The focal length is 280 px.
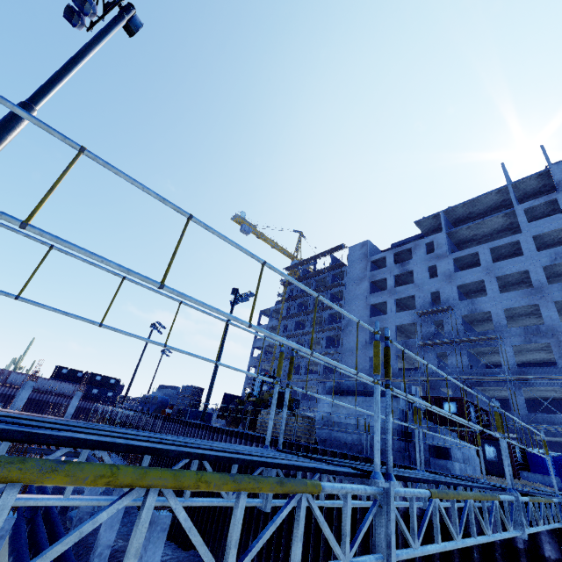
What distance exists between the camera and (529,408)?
31.0 m

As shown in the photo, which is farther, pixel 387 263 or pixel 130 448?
pixel 387 263

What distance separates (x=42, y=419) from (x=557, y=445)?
140 ft

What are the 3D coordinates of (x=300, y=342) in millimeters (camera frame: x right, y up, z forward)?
(3799, -11904, 54031)

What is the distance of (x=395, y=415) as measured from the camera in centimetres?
1096

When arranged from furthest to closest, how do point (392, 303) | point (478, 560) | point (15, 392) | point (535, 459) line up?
point (15, 392)
point (392, 303)
point (535, 459)
point (478, 560)

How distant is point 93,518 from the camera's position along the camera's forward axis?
3.65ft

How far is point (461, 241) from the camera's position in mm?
40031

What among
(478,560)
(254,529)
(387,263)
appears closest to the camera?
(478,560)

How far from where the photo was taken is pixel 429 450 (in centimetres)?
955

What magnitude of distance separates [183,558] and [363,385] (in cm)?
1252

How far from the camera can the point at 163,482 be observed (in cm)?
128

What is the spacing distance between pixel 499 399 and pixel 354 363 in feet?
55.7

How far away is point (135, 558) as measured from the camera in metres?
1.16

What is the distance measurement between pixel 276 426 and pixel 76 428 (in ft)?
52.0

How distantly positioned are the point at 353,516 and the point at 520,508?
739cm

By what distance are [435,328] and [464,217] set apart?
17.2 metres

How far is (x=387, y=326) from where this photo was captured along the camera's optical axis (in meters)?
39.1

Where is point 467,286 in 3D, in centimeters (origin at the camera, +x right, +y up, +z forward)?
(2349, -72, 3538)

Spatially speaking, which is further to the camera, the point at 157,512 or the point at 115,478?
the point at 157,512

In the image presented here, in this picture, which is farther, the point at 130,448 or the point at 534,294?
the point at 534,294

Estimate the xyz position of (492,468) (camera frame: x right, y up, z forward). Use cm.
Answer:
(1457, -1294, 1939)

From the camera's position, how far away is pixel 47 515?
54.4ft
